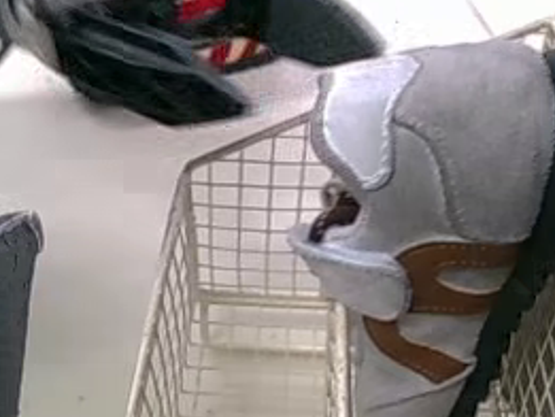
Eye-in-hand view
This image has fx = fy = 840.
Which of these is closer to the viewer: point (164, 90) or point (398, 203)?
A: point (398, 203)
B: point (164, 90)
A

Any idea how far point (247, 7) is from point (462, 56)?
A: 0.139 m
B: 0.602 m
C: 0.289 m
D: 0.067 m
A

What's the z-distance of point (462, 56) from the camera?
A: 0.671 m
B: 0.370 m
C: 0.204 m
C

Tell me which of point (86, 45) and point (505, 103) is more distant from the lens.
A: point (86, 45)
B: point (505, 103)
A

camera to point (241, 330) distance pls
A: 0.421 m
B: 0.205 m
A

